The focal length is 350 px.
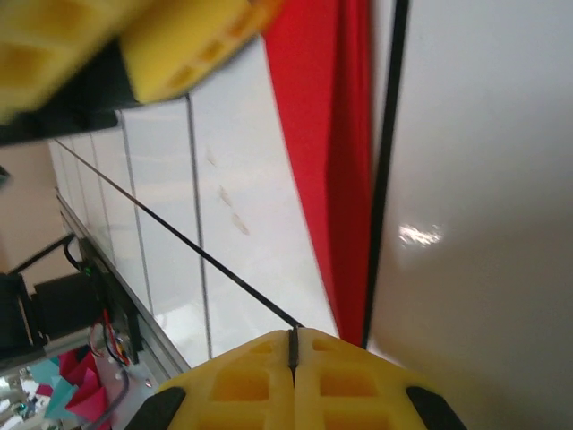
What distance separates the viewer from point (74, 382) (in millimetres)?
708

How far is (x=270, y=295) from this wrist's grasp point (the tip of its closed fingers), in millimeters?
43

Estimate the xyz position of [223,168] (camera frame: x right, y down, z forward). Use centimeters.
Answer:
(-2.5, -2.0, 14.1)

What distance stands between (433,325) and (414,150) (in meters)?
0.040

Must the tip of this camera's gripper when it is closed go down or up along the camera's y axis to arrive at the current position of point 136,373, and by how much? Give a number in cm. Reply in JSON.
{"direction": "down", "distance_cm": 13.2}

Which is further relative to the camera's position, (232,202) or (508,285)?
(232,202)

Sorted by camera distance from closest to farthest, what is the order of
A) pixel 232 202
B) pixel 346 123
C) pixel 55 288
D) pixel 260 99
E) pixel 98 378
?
pixel 346 123, pixel 260 99, pixel 232 202, pixel 55 288, pixel 98 378

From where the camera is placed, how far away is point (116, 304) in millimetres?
338

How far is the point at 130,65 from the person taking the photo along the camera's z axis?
0.299 ft

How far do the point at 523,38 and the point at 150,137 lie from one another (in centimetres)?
18.0

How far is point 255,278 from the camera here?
141 mm

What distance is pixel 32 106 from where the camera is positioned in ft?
0.212

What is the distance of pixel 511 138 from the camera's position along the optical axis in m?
0.061

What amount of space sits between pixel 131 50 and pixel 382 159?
6.9 cm

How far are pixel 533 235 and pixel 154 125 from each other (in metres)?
0.177

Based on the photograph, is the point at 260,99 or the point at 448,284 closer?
the point at 448,284

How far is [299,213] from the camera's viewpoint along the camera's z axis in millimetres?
111

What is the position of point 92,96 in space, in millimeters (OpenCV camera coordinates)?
(-54, -34, 97)

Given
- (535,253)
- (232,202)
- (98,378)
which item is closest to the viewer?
(535,253)

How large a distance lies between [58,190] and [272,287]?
60.0 cm

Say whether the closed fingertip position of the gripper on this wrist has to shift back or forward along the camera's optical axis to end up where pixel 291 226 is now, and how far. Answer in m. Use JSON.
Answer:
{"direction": "forward", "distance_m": 0.022}

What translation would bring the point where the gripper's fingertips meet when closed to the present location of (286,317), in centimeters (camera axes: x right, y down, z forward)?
(-0.2, 0.2, 3.7)

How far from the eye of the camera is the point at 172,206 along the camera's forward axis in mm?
194

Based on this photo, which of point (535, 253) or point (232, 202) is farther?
point (232, 202)

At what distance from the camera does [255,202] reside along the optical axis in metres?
0.128

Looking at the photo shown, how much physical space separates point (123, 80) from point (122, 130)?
0.156 meters

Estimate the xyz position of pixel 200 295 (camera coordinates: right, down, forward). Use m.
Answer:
(-0.046, 0.041, 0.191)
